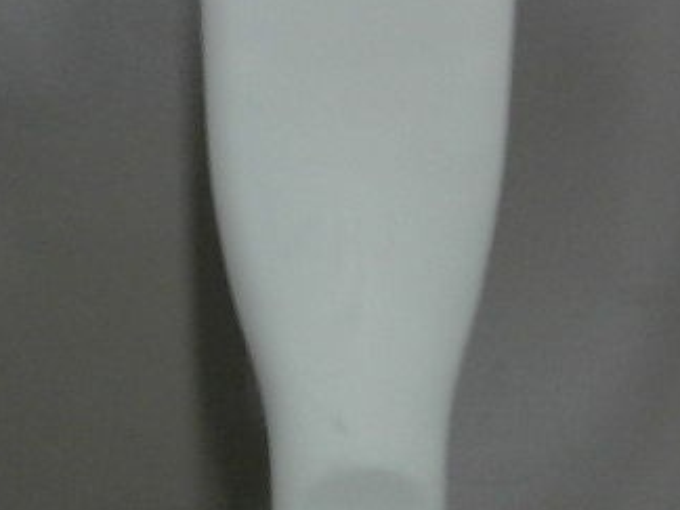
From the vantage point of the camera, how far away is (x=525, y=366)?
0.878 feet

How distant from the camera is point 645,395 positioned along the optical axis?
0.273 meters

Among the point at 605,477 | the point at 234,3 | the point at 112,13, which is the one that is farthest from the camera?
the point at 605,477

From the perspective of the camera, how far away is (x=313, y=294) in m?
0.127

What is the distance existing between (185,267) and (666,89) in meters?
0.132

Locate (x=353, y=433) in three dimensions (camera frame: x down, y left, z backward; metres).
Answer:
(0.023, -0.002, -0.129)

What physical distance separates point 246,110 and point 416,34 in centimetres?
2.4

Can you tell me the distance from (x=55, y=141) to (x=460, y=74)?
147mm

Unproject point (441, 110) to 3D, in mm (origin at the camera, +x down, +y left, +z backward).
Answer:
(-19, -13, -124)

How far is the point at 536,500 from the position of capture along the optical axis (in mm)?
276

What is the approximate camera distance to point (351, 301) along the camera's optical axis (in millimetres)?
127

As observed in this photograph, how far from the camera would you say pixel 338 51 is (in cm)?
12.2

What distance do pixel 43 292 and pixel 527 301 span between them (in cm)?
12.8

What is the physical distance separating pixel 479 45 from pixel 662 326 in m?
0.166

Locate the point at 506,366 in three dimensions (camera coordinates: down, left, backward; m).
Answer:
(0.030, -0.045, -0.267)

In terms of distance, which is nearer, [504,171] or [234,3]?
[234,3]

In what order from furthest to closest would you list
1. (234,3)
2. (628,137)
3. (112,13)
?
(628,137) > (112,13) > (234,3)

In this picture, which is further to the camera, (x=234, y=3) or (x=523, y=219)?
(x=523, y=219)

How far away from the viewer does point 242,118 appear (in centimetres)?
12.4

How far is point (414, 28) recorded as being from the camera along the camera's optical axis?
0.122 meters

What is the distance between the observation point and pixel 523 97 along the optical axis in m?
0.251

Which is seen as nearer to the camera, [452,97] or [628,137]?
[452,97]

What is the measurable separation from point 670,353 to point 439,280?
163 millimetres
